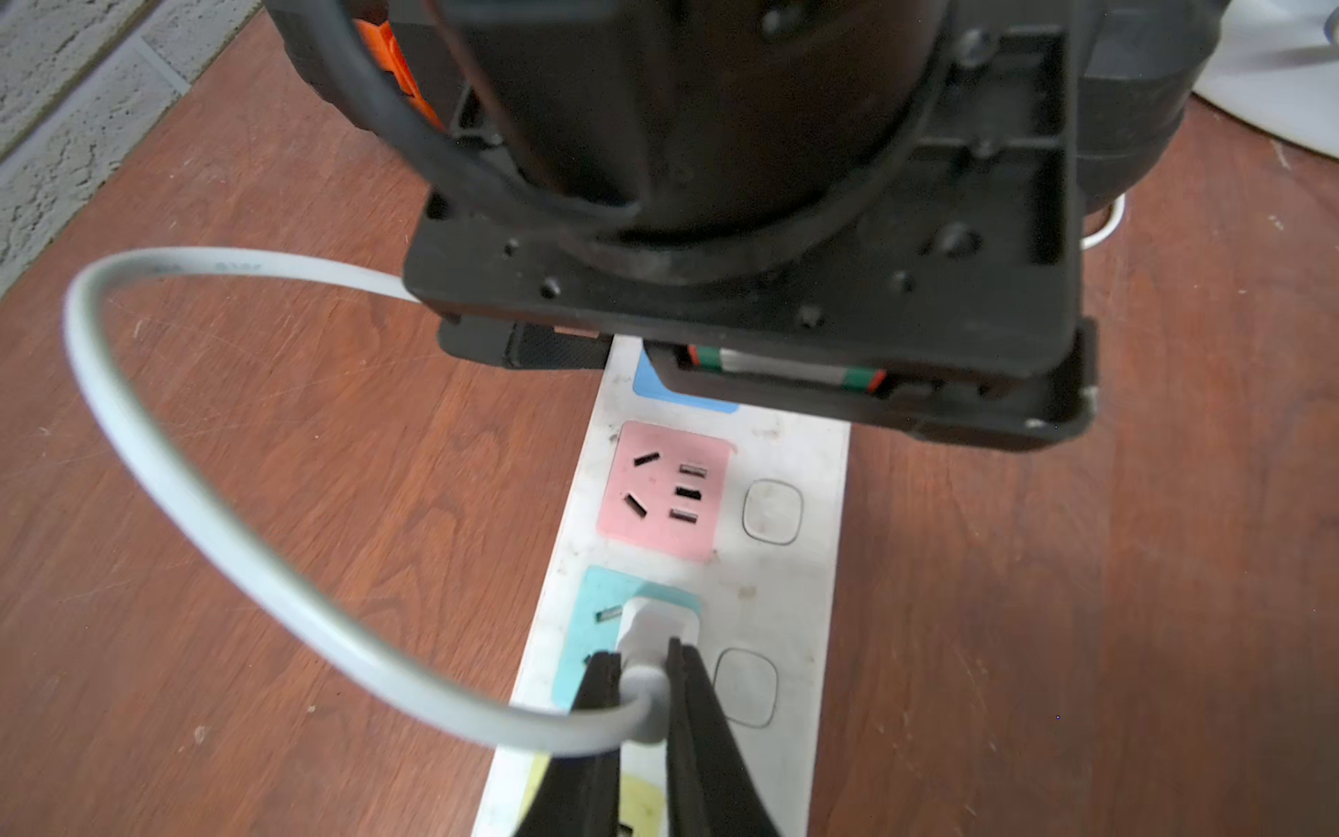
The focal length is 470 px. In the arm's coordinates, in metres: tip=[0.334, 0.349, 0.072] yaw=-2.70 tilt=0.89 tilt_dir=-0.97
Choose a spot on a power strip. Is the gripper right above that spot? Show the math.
Power strip: at (755, 582)
Where the gripper would land: (655, 681)
Offset right in the picture ≈ 0.021 m
Offset up in the picture ≈ 0.020 m
Picture right, in the arm's axes = (cos(yaw), sin(yaw)) = (cos(-2.70), sin(-2.70)) = (-0.904, -0.427)
Picture up, in the arm's axes = (-sin(yaw), cos(yaw)) = (0.427, -0.904)
Move = offset right * picture right + offset up * picture up = 0.021 * (-0.904, -0.427) + 0.020 * (0.427, -0.904) = (-0.010, -0.027) m
Target = tip + move = (0.334, 0.349) + (-0.010, -0.027) = (0.324, 0.322) m
Distance to move = sqrt((-0.010)^2 + (-0.027)^2) = 0.029 m
Lined up (within 0.02 m)? 0.029 >= 0.02, so no
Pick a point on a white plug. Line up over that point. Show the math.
White plug: at (639, 637)
Where the gripper would land: (655, 681)
Offset right in the picture ≈ -0.003 m
Offset up in the picture ≈ 0.007 m
Picture right, in the arm's axes = (cos(yaw), sin(yaw)) = (cos(-2.70), sin(-2.70)) = (-0.904, -0.427)
Picture up, in the arm's axes = (-sin(yaw), cos(yaw)) = (0.427, -0.904)
Move = offset right * picture right + offset up * picture up = -0.003 * (-0.904, -0.427) + 0.007 * (0.427, -0.904) = (0.006, -0.005) m
Target = tip + move = (0.334, 0.349) + (0.006, -0.005) = (0.340, 0.344) m
Distance to move = sqrt(0.006^2 + (-0.005)^2) = 0.008 m
Lined up already (within 0.02 m)? 0.008 < 0.02, so yes
